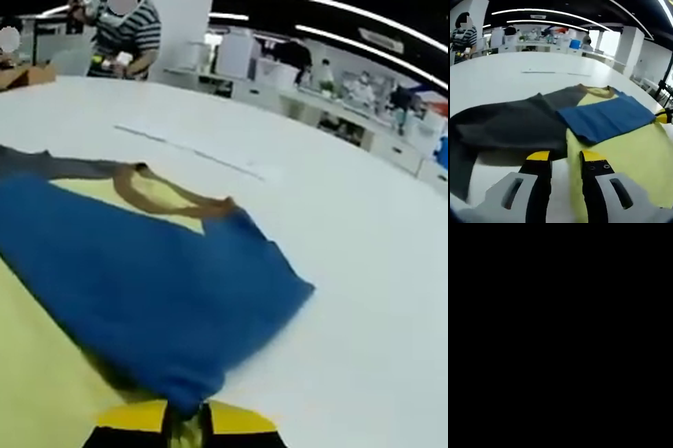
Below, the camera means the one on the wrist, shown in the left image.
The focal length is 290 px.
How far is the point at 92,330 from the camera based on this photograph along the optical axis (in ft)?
0.45

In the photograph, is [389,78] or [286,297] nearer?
[286,297]

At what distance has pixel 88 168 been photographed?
0.31 metres

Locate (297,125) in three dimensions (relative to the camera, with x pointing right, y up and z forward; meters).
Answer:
(0.218, 0.288, 0.800)

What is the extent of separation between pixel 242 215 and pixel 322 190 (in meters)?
0.19

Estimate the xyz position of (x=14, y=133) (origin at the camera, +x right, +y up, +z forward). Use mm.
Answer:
(-359, 177, 403)

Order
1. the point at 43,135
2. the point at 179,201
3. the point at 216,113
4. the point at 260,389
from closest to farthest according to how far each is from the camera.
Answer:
the point at 260,389 → the point at 179,201 → the point at 43,135 → the point at 216,113

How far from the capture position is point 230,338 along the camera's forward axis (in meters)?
0.15

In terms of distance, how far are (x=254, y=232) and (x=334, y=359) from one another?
126mm

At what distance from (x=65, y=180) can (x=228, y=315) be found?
223 millimetres

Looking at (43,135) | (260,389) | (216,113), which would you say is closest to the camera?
(260,389)

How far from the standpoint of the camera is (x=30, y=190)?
232 millimetres

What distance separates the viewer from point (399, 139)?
1806 mm

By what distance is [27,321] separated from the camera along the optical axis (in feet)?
0.43

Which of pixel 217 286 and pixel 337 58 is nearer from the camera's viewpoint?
pixel 217 286

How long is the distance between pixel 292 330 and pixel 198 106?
684 millimetres

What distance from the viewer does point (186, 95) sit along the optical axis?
877mm

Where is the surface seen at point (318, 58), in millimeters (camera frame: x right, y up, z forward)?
(1822, 3104, 4609)

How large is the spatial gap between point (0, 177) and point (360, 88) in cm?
557.5

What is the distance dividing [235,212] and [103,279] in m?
0.14

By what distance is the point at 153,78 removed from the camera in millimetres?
2558

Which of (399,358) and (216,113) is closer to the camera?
(399,358)

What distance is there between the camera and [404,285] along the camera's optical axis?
251 millimetres
